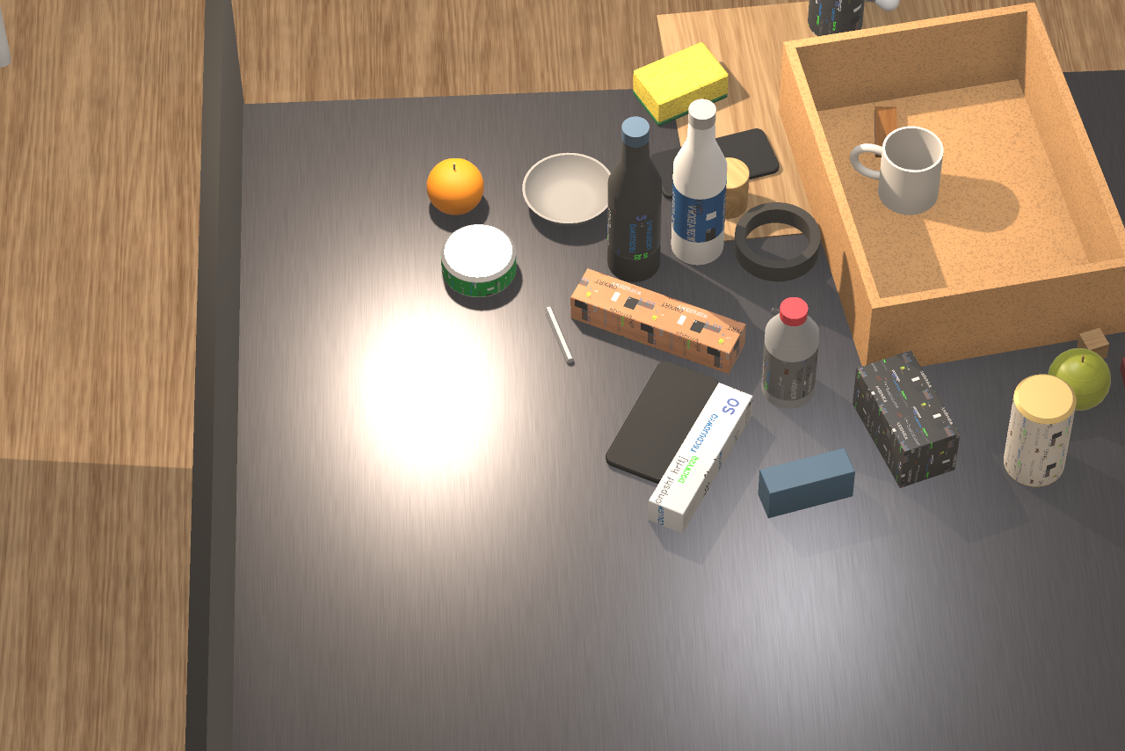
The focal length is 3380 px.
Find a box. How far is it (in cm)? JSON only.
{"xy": [905, 419], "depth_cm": 363.3}
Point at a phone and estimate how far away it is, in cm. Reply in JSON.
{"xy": [660, 421], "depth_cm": 370.6}
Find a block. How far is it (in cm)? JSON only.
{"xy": [806, 483], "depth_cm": 360.8}
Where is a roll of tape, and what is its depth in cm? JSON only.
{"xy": [779, 216], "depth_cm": 387.6}
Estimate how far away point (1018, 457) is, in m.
3.628
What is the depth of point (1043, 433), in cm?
357.8
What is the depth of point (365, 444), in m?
3.701
